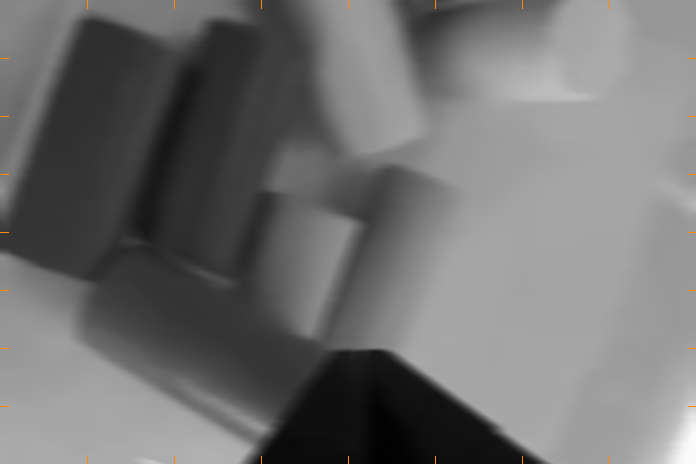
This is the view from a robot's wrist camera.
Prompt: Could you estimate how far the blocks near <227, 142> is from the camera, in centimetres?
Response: 16.9

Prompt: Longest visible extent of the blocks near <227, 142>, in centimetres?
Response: 6.1

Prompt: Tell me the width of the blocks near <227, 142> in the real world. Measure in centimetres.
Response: 2.7

